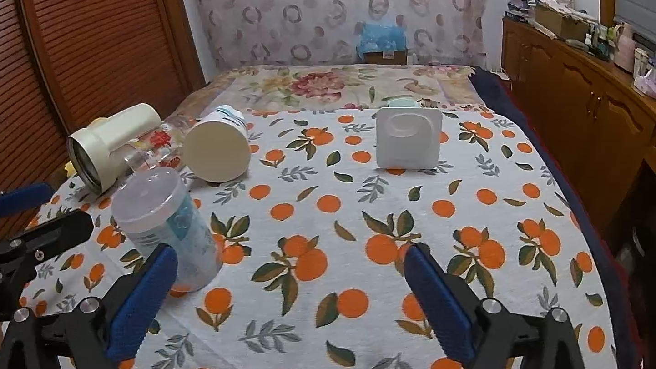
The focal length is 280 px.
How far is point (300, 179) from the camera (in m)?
0.277
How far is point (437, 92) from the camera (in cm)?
99.8
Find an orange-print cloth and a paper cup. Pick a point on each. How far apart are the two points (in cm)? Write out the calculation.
Orange-print cloth: pixel (308, 347), depth ≈ 14.5 cm
Paper cup: pixel (217, 154), depth ≈ 27.8 cm
Offset across the image ≈ 14.9 cm
Depth offset = 27.8 - 14.5 = 13.3 cm
Straight-line distance = √(offset across the image² + depth offset²) = √(14.9² + 13.3²) = 20.0 cm
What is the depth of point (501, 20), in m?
1.433
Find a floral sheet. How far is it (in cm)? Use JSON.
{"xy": [346, 86], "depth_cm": 115.0}
